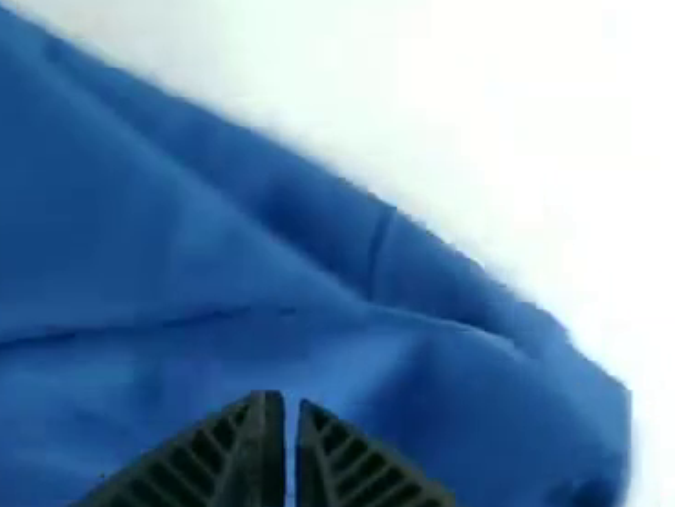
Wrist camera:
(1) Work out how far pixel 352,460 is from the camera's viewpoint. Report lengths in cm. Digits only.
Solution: 11.4
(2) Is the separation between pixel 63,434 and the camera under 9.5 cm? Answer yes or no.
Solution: No
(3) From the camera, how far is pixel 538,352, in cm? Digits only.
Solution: 17.6
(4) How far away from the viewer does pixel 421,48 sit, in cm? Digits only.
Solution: 17.9
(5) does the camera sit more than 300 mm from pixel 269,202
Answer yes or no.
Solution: No
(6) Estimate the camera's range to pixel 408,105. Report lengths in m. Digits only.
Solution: 0.180
